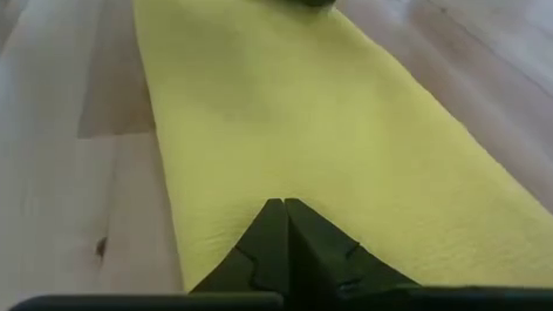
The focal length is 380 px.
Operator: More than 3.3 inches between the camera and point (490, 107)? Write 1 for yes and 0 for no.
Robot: 1
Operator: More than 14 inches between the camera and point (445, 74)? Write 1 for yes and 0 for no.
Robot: 0
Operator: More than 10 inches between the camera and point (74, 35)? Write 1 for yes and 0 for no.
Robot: 0
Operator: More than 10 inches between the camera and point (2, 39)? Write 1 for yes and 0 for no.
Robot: 0
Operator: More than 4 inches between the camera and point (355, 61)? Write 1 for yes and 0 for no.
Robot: 1
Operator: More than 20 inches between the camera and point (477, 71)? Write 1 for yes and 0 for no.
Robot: 0
